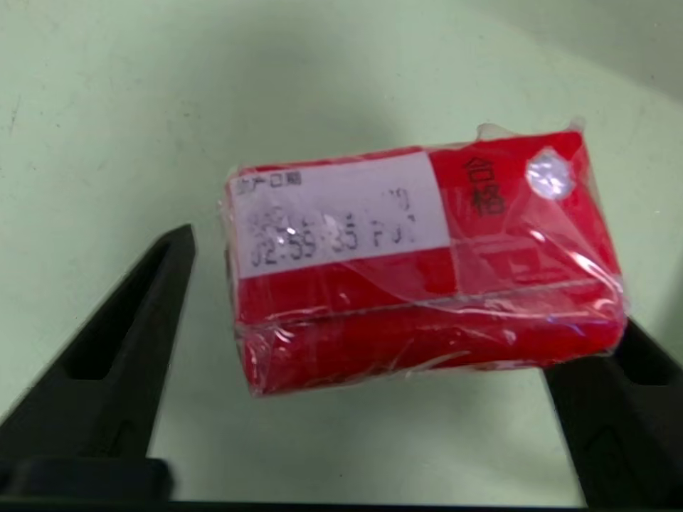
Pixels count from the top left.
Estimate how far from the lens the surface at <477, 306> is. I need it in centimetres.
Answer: Estimated at 5.4 cm.
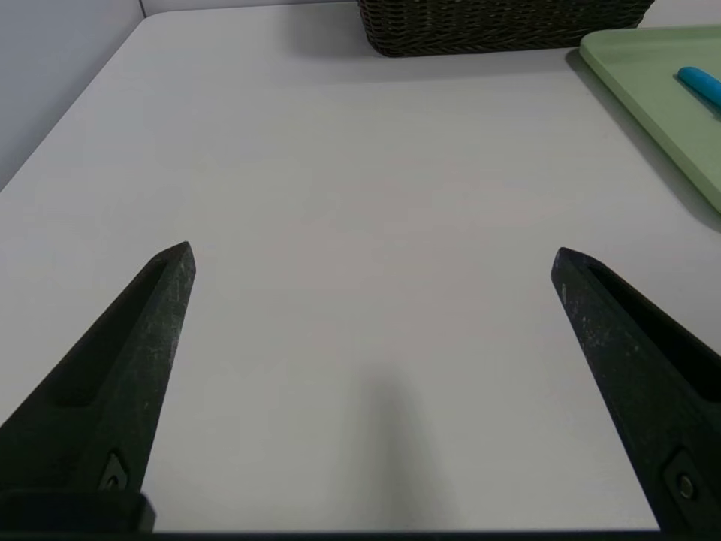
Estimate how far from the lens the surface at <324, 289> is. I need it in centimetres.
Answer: Estimated at 23.7 cm.
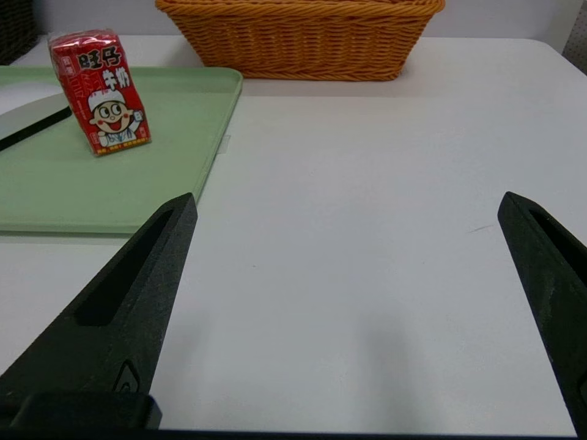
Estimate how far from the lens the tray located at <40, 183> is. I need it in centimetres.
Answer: Estimated at 31.8 cm.
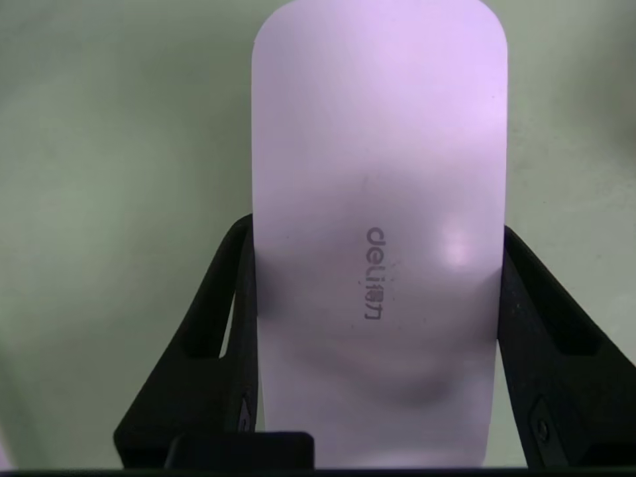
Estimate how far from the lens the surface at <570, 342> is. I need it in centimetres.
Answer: Estimated at 8.9 cm.
